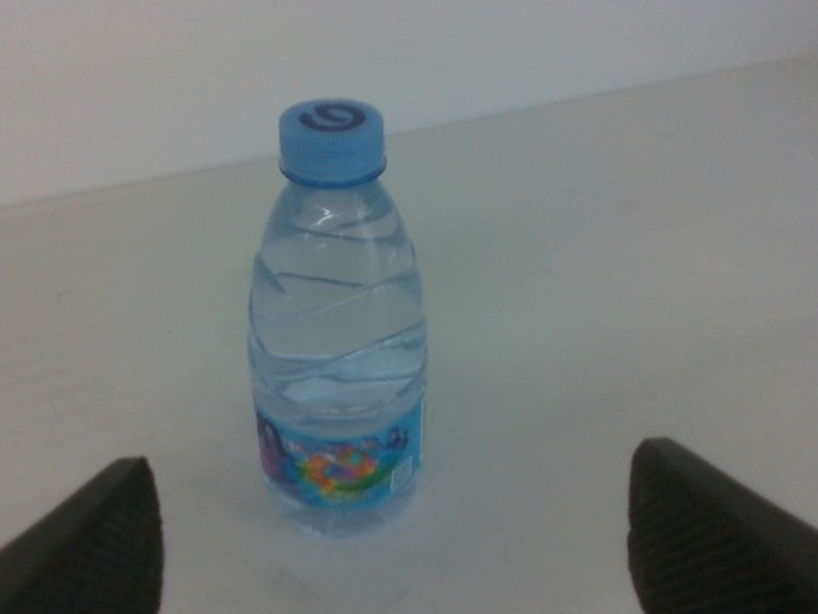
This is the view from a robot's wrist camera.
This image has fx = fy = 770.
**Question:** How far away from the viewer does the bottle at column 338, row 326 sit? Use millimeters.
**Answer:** 248 mm

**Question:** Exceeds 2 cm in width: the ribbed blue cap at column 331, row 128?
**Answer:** yes

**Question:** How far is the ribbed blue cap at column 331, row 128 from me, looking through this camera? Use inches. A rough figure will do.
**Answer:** 9 in

